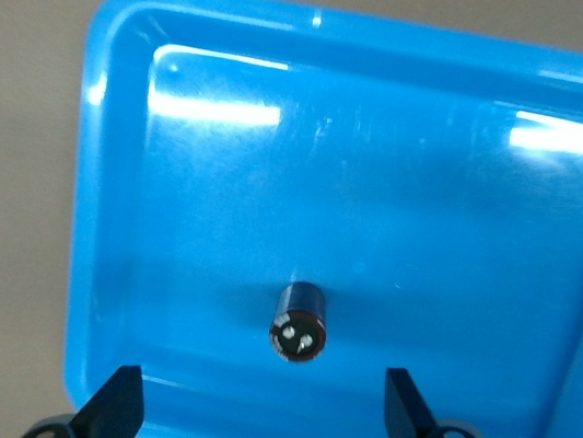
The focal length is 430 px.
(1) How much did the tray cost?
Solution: I can't tell the tray's price from the photo.
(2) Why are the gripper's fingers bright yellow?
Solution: They aren't yellow; the gripper's fingers are black.
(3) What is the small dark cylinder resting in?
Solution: A blue tray.
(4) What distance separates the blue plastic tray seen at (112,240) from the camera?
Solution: 252 mm
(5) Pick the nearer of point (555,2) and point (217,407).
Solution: point (555,2)
